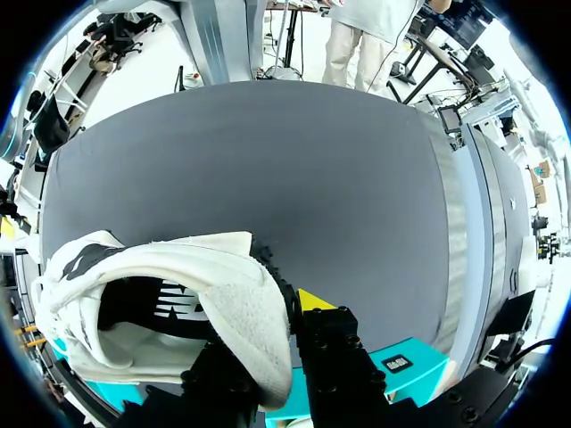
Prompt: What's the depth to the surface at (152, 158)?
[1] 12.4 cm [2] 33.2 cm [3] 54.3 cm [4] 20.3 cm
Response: 2

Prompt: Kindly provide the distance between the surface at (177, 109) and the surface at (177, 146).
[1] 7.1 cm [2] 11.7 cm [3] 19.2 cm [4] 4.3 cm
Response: 2

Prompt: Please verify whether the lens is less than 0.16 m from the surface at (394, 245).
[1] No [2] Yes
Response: 1

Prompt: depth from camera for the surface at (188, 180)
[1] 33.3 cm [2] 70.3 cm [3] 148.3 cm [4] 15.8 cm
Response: 1

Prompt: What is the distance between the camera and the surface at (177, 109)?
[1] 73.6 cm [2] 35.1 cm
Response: 2

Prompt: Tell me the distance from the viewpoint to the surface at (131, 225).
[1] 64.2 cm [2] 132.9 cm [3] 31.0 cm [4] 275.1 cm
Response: 3

